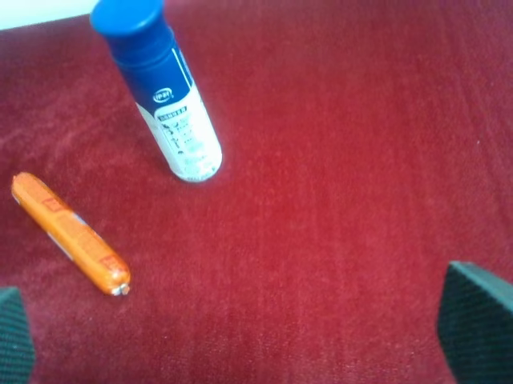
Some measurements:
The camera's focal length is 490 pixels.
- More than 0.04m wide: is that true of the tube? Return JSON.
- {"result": false}
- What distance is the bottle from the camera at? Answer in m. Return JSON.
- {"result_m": 0.371}
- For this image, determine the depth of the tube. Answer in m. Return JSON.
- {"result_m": 0.425}
